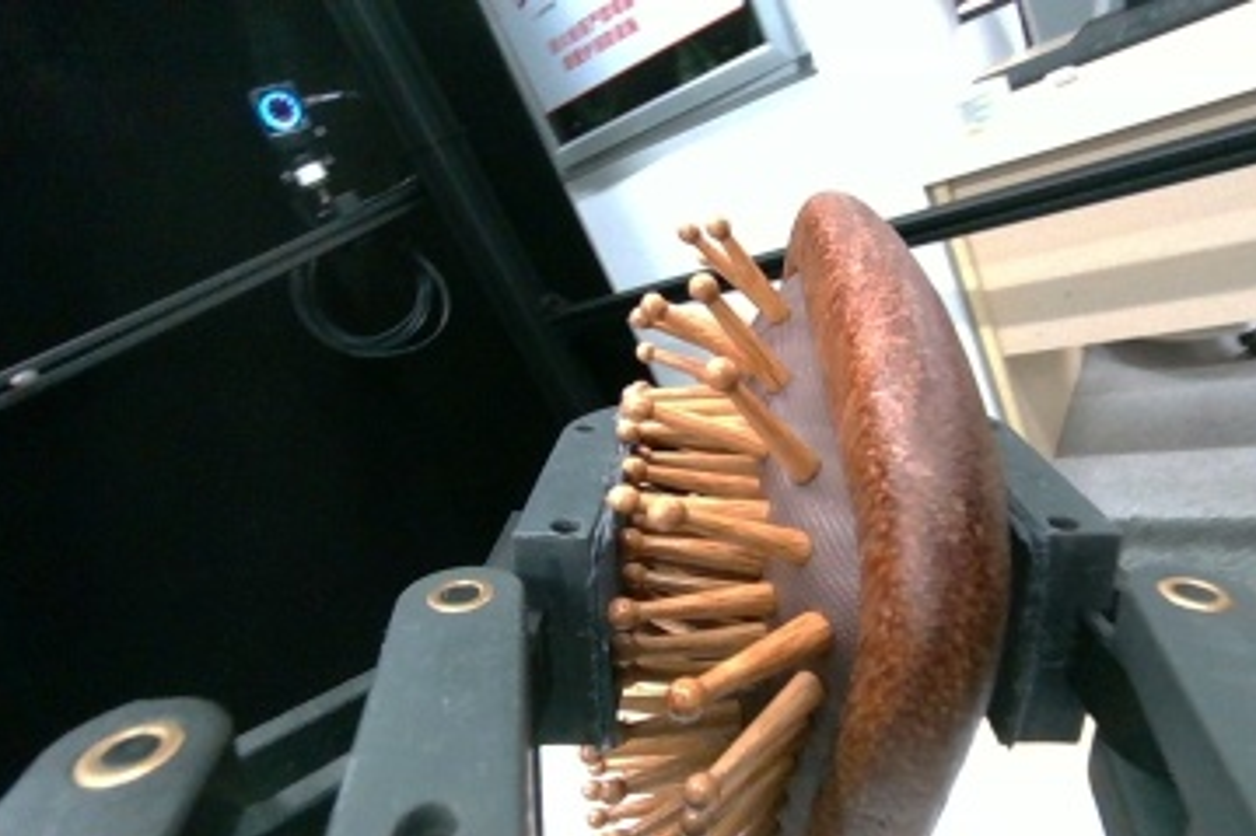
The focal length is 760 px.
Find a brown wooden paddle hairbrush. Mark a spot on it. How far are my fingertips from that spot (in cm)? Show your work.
Where the fingertips would meet: at (771, 463), depth ~ 11.2 cm
Brown wooden paddle hairbrush: at (809, 617), depth ~ 8.2 cm
Ahead = object depth - fingertip depth = 8.2 - 11.2 = -3.0 cm
Right of the fingertips ~ 0.2 cm
Down from the fingertips ~ 1.5 cm
Straight-line distance = sqrt(ahead**2 + right**2 + down**2) = sqrt((-3.0)**2 + 0.2**2 + 1.5**2) = 3.4 cm
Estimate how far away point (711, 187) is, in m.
1.436
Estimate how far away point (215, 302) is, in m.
1.139
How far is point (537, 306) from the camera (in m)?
1.467
